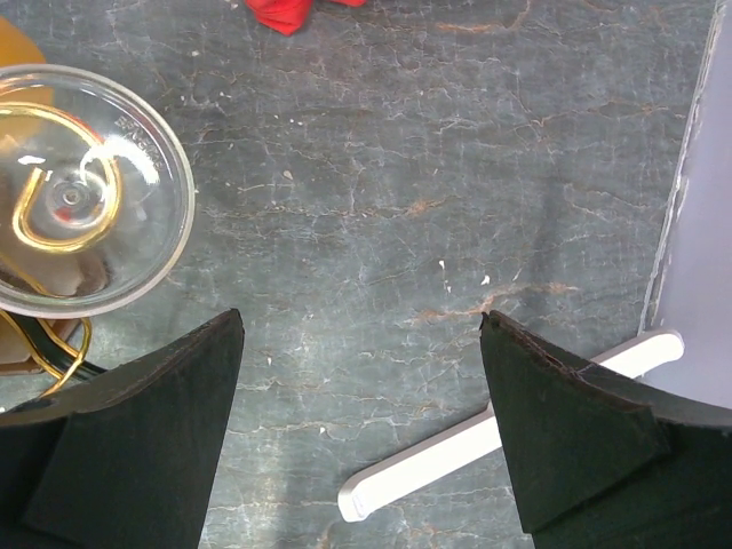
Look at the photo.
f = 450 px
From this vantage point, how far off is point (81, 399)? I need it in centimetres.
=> approx. 7.9 centimetres
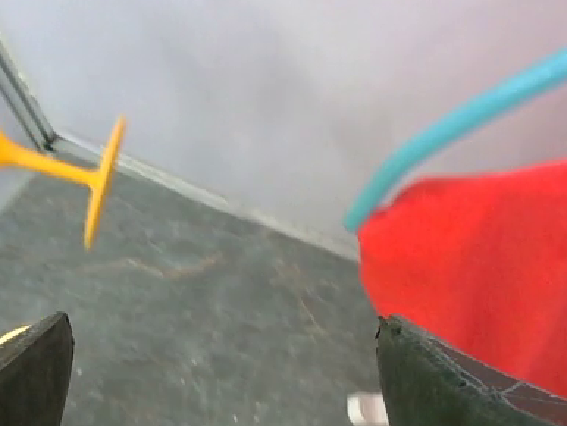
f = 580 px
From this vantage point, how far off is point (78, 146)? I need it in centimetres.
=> approx. 86.3 centimetres
